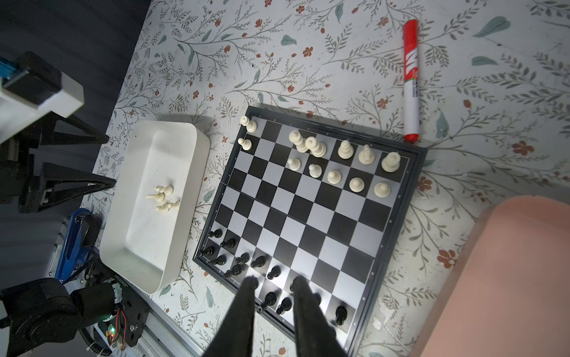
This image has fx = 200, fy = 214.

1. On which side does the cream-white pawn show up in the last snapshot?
right
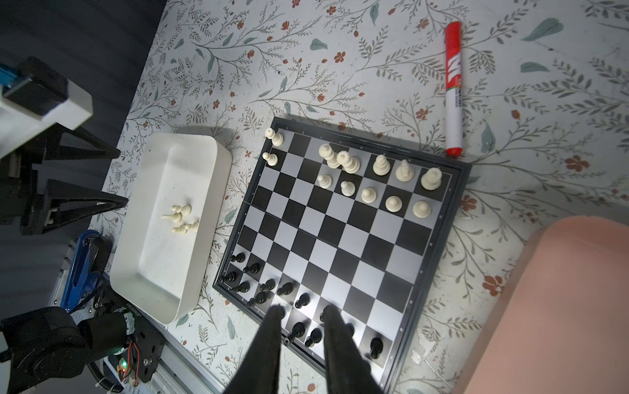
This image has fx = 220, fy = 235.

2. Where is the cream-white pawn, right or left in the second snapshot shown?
right
